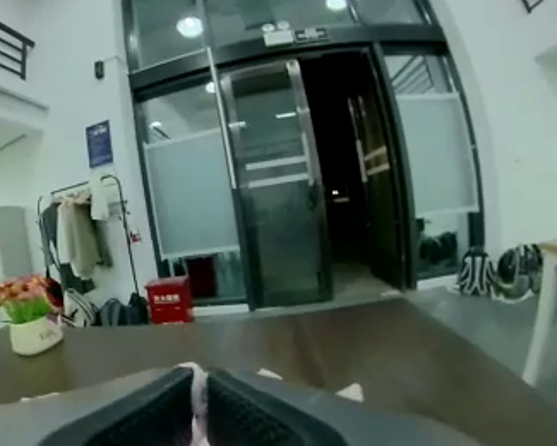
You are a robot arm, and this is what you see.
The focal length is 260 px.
1. Distance of pixel x=91, y=283 from the lens? No need to be exact.
2.1 m or so.
2. Pixel x=347, y=302 to pixel x=216, y=210, how far? No need to be exact.
Just about 1.6 m.
3. What distance is pixel x=206, y=163 from the camera at? No need to be exact.
2.5 m.
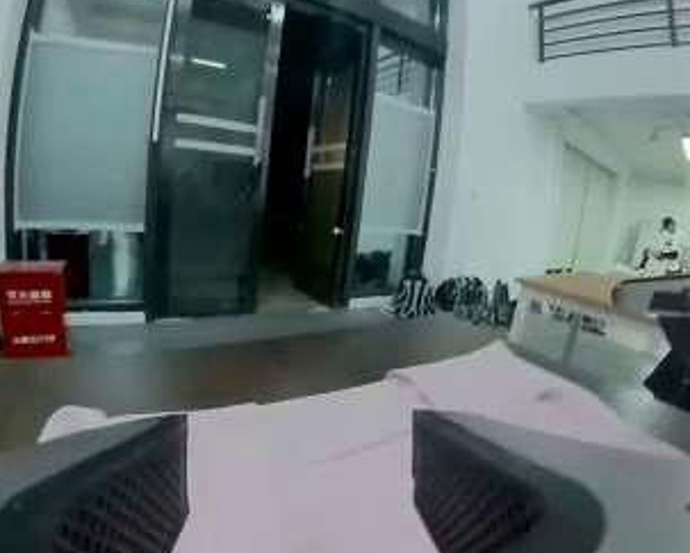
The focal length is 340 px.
4. Distance of pixel x=397, y=180 from the lens? No need to be exact.
3.2 m or so.
5. Pixel x=219, y=362 to pixel x=397, y=180, how far? No need to be exact.
Just about 3.0 m.
6. What distance is pixel x=367, y=281 from the camera at? No need to be exact.
3.5 m.
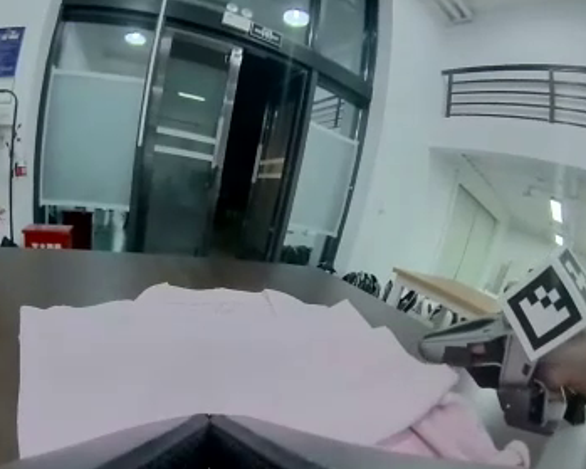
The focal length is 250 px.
7. Distance of pixel x=175, y=330 from the lens? No need to be exact.
0.2 m or so.
8. Pixel x=156, y=374 to pixel x=78, y=101, how far? No need to be exact.
Just about 2.6 m.
9. What distance is pixel x=328, y=236 from the camera at? No need to be exact.
3.6 m.
